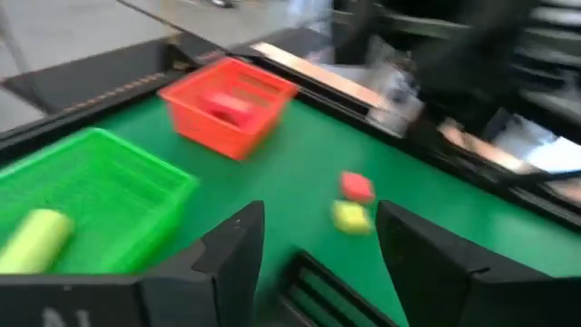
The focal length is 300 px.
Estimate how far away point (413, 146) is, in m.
0.446
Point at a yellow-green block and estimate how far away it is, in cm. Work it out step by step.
Pixel: (34, 241)
Edges: (16, 231), (54, 260)
Span in the image = sqrt((54 - 16)^2 + (260 - 231)^2) = 48 px
Actual span: about 3.4 cm
Distance = focal length * actual span / span in the image = 300 * 3.4 / 48 = 21.2 cm
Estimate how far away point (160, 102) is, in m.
0.405
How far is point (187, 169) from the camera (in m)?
0.330
